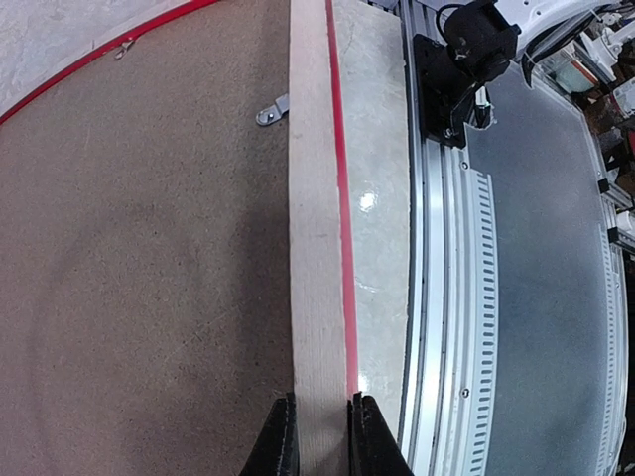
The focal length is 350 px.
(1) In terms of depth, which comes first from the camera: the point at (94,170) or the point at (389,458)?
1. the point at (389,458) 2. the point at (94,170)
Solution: 1.
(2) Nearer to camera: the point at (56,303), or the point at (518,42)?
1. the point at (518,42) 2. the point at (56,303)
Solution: 2.
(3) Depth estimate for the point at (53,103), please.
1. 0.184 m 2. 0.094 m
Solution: 1.
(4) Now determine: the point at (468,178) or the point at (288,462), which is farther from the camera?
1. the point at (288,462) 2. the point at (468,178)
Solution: 2.
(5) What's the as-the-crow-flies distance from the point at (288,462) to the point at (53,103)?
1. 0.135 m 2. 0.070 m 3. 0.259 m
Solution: 3.
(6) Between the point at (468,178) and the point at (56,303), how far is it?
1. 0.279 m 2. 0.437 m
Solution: 2.
